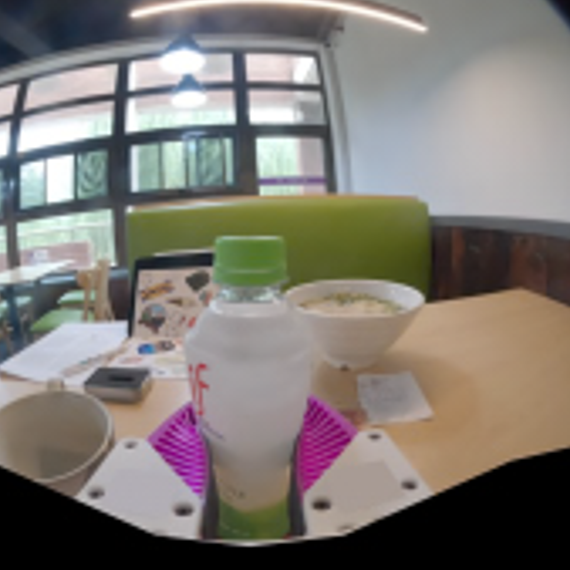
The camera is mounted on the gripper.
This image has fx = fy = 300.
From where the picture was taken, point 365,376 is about 368 mm away.
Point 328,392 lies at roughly 336 mm from the camera.
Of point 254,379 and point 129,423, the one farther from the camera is point 129,423.
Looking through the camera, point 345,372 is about 385 mm away.
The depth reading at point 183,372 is 400 mm.
